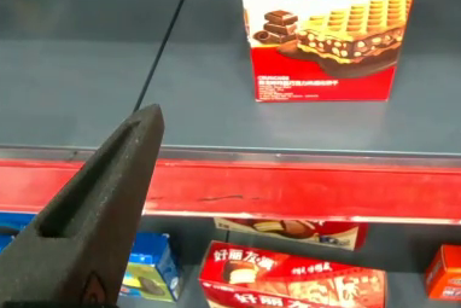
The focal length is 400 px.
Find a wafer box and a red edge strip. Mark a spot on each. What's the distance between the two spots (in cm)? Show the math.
Wafer box: pixel (326, 4), depth ≈ 23.2 cm
Red edge strip: pixel (389, 191), depth ≈ 25.0 cm
Difference across the image ≈ 12.0 cm
Depth difference = 25.0 - 23.2 = 1.8 cm
Distance = √(difference across the image² + depth difference²) = √(12.0² + 1.8²) = 12.1 cm
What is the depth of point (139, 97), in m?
0.290
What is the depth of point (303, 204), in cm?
25.8
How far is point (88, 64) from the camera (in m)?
0.315
